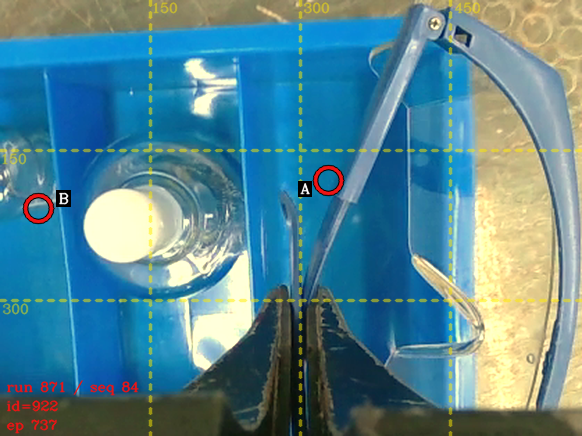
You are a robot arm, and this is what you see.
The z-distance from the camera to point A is 28.9 cm.
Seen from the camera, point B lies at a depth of 30.0 cm.
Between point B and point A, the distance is 15.9 cm.
